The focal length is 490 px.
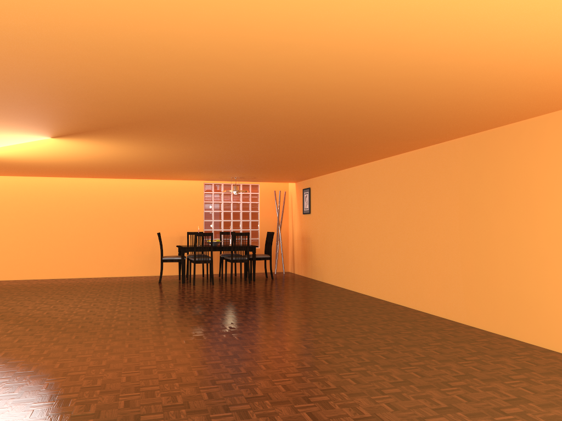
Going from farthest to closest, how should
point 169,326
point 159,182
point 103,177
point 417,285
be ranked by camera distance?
point 159,182, point 103,177, point 417,285, point 169,326

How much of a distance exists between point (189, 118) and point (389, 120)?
5.01 ft

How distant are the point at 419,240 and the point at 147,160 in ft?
11.1

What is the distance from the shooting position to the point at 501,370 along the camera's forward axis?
9.87ft

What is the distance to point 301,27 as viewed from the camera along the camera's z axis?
78.5 inches

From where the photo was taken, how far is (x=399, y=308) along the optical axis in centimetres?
526

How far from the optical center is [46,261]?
27.3ft

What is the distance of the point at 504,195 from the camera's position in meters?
3.96

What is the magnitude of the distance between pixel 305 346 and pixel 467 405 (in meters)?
1.41

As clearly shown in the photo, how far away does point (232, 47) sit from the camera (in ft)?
7.28

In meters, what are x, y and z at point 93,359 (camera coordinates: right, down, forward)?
(-1.26, 1.01, 3.28)

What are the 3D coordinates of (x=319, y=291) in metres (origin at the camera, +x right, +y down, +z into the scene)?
(0.53, 1.11, 6.69)

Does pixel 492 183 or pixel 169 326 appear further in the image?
pixel 169 326

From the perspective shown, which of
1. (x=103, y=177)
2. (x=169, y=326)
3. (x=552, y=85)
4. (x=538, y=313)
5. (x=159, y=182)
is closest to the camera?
(x=552, y=85)

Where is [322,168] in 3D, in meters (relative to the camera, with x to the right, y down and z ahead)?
(0.58, -0.60, 6.84)

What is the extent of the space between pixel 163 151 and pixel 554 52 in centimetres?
392

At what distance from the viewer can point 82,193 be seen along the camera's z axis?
28.0ft

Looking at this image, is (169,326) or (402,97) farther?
(169,326)

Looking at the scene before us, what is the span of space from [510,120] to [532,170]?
43 centimetres

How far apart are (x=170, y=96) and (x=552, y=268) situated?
9.55 feet

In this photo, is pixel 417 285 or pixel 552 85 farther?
pixel 417 285

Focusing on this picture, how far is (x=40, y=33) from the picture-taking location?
80.9 inches

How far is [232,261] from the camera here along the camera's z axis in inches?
300
